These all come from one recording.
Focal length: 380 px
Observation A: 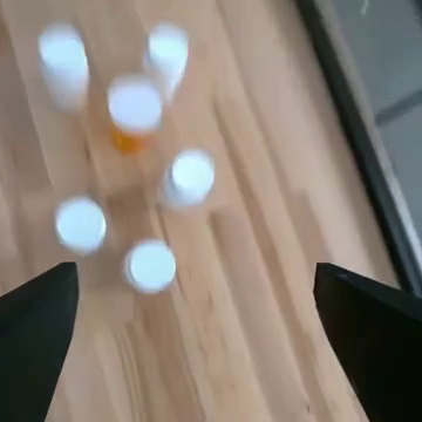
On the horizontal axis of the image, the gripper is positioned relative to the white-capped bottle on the right.
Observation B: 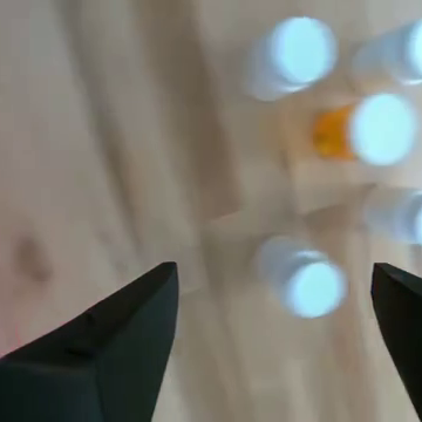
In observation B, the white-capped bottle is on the right.
